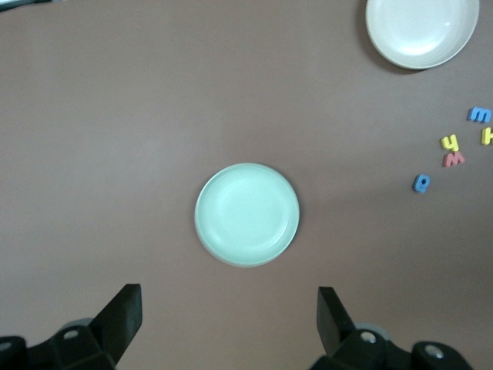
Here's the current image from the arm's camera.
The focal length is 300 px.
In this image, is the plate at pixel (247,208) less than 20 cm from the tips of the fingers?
no

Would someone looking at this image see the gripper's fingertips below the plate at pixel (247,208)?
yes

